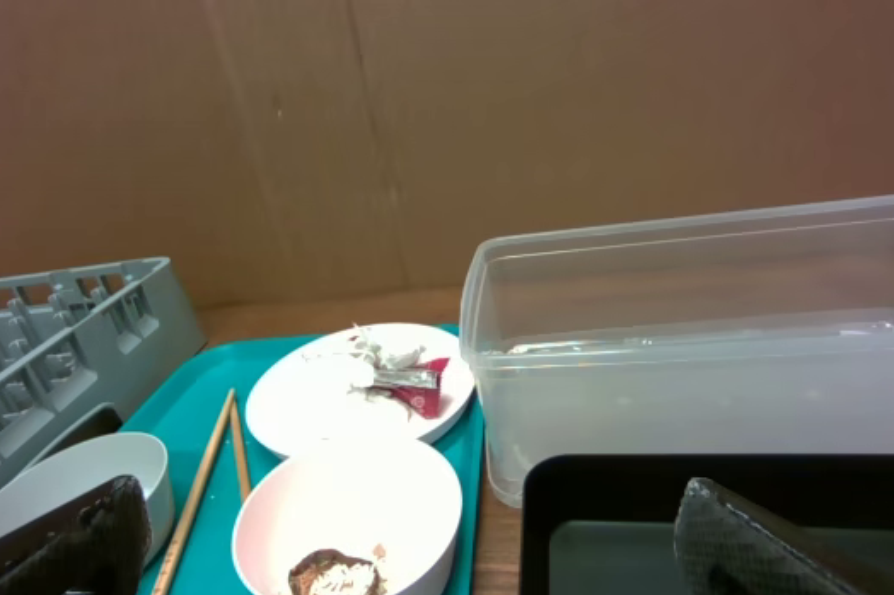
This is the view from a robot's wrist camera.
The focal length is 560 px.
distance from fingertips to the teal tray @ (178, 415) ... 446 mm.
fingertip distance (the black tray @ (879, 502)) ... 287 mm.
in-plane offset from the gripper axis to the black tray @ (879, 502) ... Right: 224 mm and down: 124 mm.
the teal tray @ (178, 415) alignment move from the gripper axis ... Left: 206 mm and down: 220 mm.
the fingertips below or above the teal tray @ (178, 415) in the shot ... Below.
